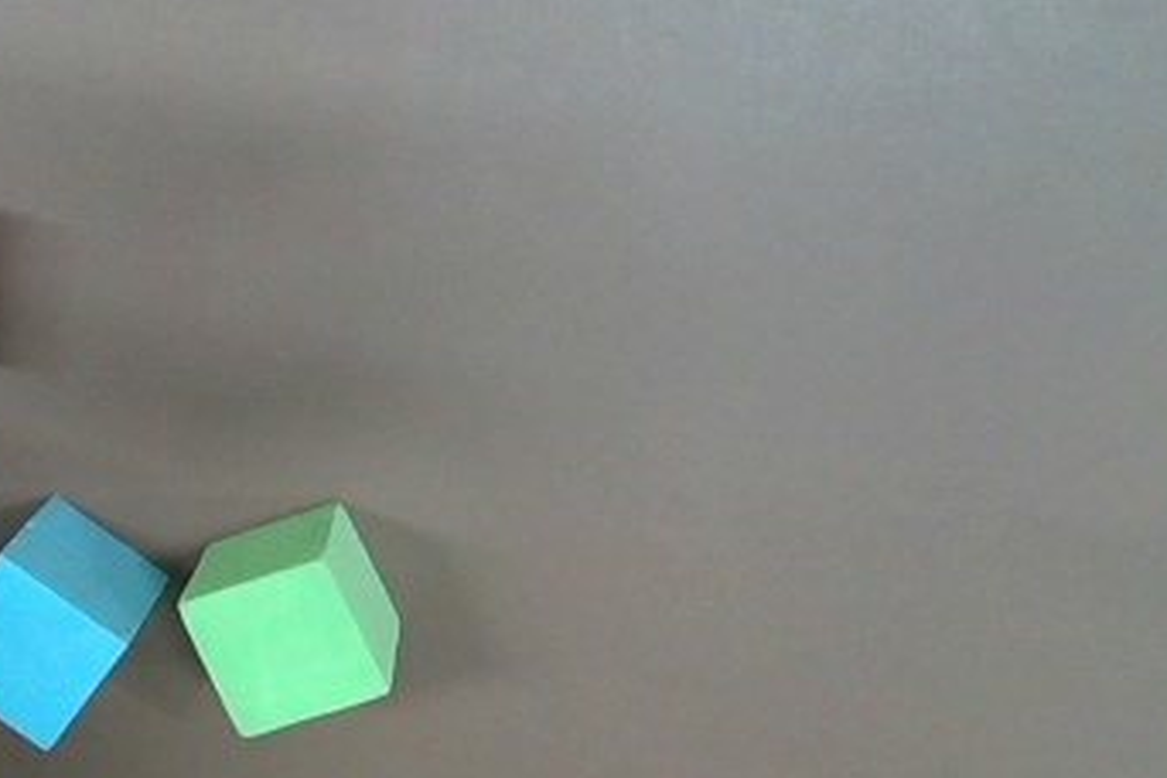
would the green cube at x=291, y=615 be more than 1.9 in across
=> yes
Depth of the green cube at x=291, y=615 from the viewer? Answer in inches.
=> around 18.8 in
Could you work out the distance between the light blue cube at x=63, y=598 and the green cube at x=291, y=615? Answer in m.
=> around 0.085 m
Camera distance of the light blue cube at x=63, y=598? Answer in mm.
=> around 485 mm
